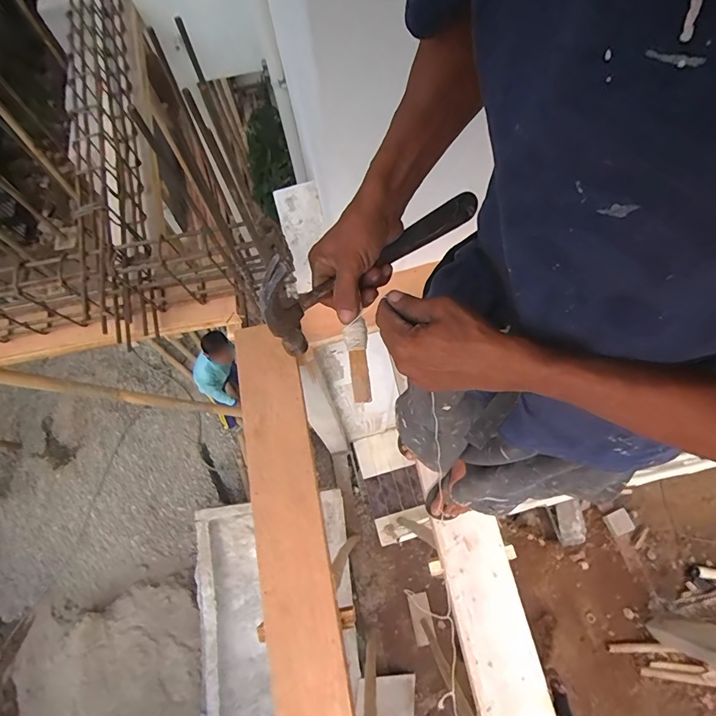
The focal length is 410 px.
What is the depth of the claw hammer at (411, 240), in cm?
40.8
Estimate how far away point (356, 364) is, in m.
0.408
